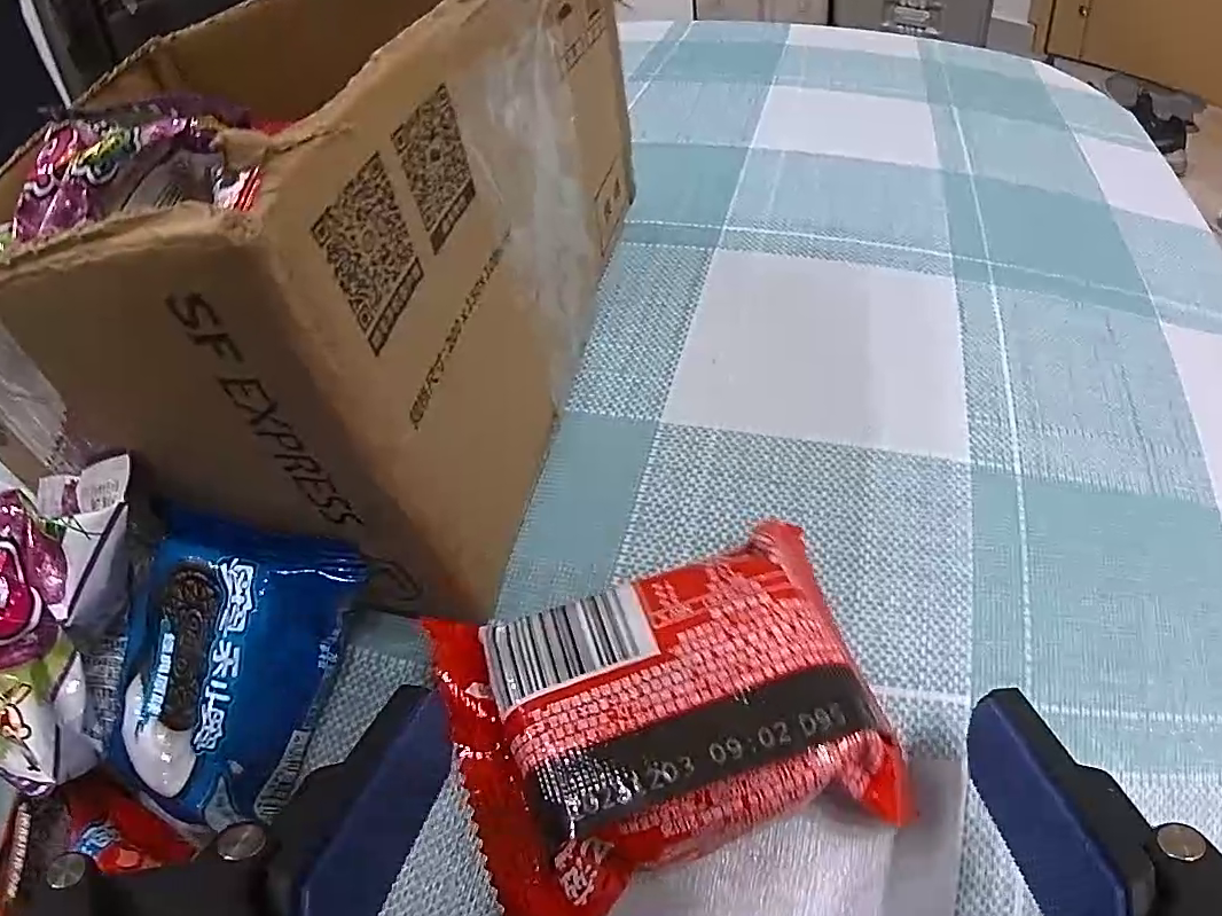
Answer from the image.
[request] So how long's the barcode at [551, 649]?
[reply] 2.8 centimetres
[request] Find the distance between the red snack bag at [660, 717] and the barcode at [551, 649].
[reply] 2.3 centimetres
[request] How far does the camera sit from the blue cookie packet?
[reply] 10.6 centimetres
